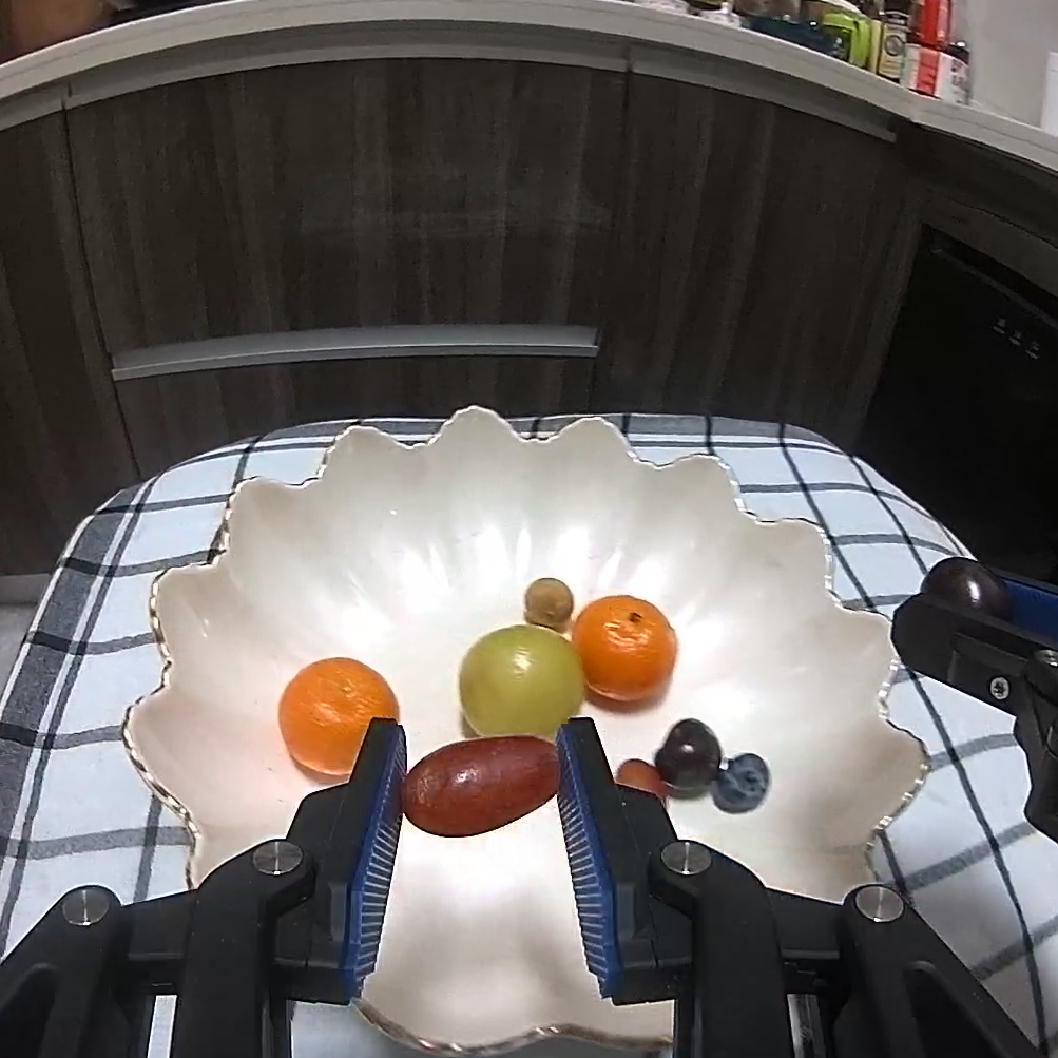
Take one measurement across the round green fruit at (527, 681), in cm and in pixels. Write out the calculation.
Real size ≈ 4.5 cm
Edges: (458, 679), (584, 683)
Apparent size = √((584 - 458)² + (683 - 679)²) = 126 px
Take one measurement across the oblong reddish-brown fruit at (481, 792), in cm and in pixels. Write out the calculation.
Real size ≈ 1.8 cm
Edges: (476, 738), (485, 833)
Apparent size = √((485 - 476)² + (833 - 738)²) = 95 px
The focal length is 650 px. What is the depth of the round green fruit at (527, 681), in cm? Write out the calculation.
Distance = focal length × real size / apparent size = 650 × 4.5 / 126 = 23.2 cm
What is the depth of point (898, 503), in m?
0.387
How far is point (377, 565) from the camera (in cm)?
30.0
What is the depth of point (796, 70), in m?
0.467
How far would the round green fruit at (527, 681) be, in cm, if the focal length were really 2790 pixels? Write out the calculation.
Distance = focal length × real size / apparent size = 2790 × 4.5 / 126 = 99.6 cm
